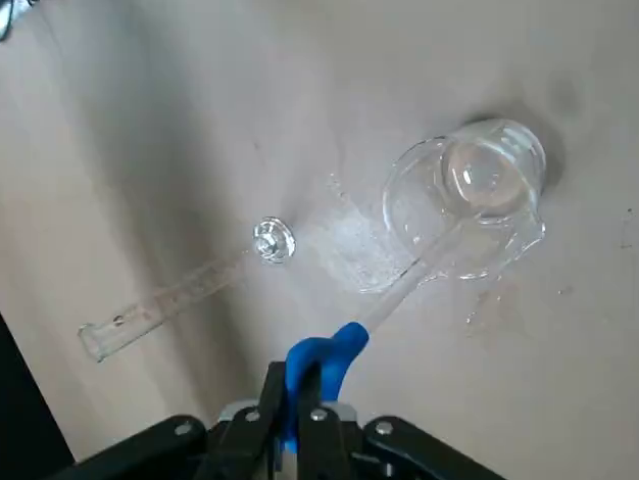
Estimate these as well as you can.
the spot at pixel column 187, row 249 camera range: 590 mm
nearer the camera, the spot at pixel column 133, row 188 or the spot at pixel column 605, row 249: The spot at pixel column 605, row 249
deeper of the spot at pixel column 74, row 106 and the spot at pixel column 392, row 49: The spot at pixel column 74, row 106
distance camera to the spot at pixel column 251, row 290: 546 mm
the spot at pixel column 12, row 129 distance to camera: 750 mm
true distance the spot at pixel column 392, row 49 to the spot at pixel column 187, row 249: 403 mm
